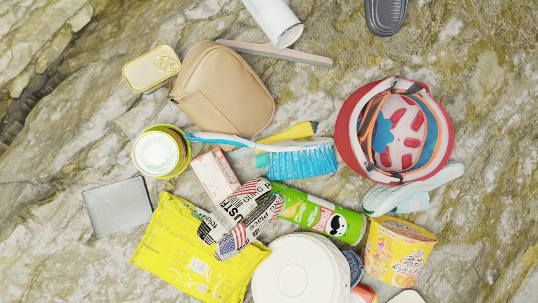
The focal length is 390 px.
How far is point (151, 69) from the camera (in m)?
0.70
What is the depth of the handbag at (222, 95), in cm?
72.2
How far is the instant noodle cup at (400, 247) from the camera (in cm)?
80.1
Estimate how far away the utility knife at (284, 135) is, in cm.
80.3
